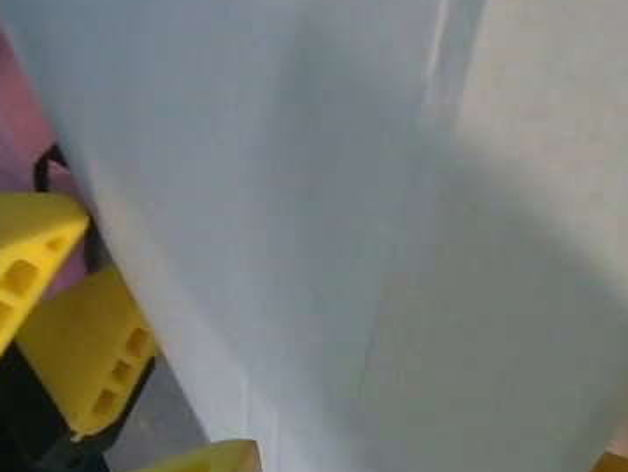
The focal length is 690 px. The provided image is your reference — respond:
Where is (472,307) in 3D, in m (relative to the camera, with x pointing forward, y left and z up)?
(0.075, -0.018, -0.008)

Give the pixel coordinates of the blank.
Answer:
[379,146]

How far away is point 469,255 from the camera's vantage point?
7.2 cm

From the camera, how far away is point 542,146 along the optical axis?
5.9 centimetres

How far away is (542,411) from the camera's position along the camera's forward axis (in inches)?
2.84

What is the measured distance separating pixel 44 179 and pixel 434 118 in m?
0.29

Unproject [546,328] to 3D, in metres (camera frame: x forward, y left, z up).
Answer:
(0.067, -0.023, -0.009)

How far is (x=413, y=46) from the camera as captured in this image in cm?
6.9

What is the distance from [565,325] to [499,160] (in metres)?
0.02

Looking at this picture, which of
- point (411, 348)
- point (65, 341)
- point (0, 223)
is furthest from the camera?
point (65, 341)

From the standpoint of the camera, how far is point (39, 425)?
0.24 m

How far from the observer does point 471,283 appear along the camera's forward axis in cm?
7.4

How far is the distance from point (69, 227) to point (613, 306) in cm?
19.2

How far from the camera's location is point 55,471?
24.9 centimetres

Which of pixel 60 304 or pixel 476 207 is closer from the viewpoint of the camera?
pixel 476 207

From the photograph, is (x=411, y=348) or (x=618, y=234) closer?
(x=618, y=234)

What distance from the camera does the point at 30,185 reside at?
0.34 meters

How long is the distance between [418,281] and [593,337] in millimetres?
24
